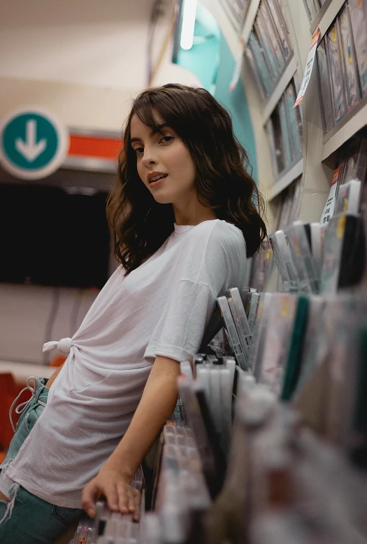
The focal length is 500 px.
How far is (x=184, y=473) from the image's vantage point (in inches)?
23.1

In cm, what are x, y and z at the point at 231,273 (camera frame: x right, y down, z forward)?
(11, 0, 109)

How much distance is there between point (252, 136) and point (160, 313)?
6.01ft

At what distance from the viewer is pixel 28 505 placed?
3.49 feet

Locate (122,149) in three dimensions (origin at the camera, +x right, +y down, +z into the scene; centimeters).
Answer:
(-18, -36, 147)

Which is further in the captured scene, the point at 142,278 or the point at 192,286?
the point at 142,278

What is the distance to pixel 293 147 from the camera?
2.14 m

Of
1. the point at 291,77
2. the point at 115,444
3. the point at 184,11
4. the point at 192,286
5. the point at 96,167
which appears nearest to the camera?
the point at 192,286

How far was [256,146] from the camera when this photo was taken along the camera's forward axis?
265 cm

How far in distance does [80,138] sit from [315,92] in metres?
2.68

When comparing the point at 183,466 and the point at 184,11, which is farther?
the point at 184,11

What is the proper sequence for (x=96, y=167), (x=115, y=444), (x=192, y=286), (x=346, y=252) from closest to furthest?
(x=346, y=252)
(x=192, y=286)
(x=115, y=444)
(x=96, y=167)

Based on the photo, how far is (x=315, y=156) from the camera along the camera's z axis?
4.43ft

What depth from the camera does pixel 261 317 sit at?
0.72 metres

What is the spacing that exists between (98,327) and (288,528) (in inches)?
33.6

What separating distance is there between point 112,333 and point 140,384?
0.14m

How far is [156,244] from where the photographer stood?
138 cm

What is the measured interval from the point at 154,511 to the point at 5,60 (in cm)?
398

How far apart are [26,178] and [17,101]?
0.59 m

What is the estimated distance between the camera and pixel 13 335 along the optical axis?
394 cm

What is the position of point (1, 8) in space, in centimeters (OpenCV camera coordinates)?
(-139, -201, 382)

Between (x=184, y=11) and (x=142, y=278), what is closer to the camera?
(x=142, y=278)

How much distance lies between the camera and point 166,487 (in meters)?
0.52
